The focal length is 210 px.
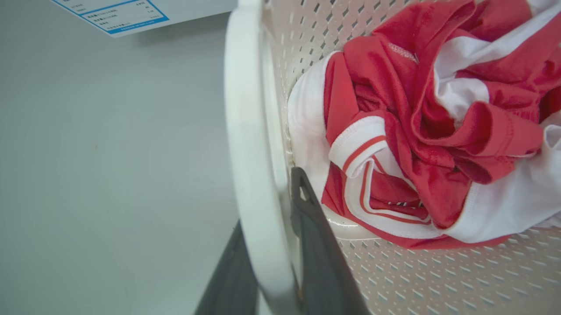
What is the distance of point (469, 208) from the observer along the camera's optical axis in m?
0.14

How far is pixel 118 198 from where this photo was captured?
236 mm

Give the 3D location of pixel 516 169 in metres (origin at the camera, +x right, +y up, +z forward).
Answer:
(0.158, -0.002, 0.137)

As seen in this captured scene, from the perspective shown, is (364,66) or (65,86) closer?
(364,66)

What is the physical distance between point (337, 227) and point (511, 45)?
174 millimetres

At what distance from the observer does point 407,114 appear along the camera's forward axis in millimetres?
146

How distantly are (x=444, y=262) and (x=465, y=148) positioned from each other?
10.0cm

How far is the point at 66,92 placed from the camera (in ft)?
0.75

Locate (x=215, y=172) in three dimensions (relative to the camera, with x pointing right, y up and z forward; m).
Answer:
(-0.072, -0.007, 0.233)

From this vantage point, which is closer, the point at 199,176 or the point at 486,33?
the point at 486,33

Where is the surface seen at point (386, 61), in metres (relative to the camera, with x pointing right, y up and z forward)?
(0.073, 0.073, 0.147)

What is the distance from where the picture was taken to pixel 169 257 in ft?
0.77

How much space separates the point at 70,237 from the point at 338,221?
30.4 centimetres

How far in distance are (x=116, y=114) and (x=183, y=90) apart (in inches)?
3.18

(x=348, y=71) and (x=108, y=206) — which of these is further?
(x=108, y=206)

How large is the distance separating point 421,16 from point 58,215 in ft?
1.32

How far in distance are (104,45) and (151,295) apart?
0.931 feet

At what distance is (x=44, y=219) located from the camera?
0.775ft

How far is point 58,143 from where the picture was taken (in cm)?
23.3

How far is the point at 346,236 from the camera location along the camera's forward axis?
197mm

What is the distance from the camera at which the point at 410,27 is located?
0.484 ft
